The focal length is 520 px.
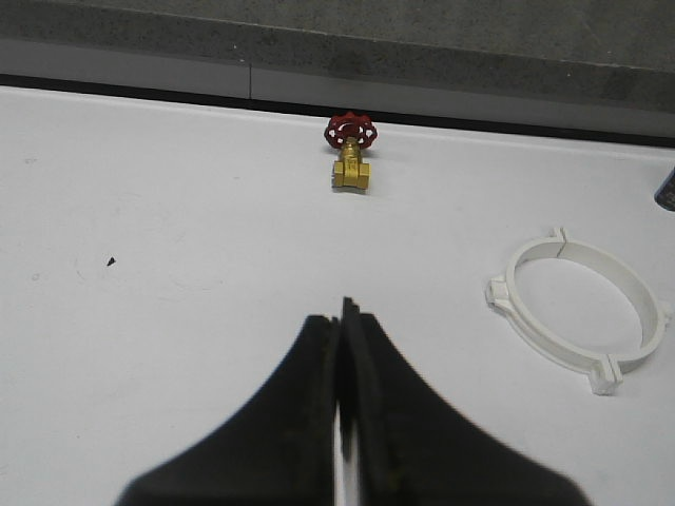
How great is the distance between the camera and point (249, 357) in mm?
358

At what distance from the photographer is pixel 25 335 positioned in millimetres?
352

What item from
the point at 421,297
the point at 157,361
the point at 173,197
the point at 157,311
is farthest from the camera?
the point at 173,197

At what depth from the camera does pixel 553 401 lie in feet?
1.186

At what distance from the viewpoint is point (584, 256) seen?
0.457m

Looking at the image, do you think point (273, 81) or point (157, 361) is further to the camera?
point (273, 81)

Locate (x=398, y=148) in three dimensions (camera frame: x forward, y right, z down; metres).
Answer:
(0.552, 0.064, -0.087)

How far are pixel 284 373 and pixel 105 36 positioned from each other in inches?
20.50

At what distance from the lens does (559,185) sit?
1.765 feet

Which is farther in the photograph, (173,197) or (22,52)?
(22,52)

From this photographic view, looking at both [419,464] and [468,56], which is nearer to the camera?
[419,464]

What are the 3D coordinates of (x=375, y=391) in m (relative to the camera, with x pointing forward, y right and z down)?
(0.084, 0.006, 0.026)

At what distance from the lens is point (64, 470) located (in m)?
0.296

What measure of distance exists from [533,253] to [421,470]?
42.0 cm

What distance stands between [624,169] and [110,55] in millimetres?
558

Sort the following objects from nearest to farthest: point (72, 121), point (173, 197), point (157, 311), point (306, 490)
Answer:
point (306, 490), point (157, 311), point (173, 197), point (72, 121)

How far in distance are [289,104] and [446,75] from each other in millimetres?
172

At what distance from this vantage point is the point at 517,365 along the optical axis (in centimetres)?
37.9

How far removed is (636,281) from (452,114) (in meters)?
0.258

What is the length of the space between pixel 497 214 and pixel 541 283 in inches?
3.29

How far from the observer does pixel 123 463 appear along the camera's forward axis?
0.993 feet

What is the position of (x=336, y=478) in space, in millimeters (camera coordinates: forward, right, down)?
(202, -1, 97)

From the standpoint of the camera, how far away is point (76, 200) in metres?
0.444
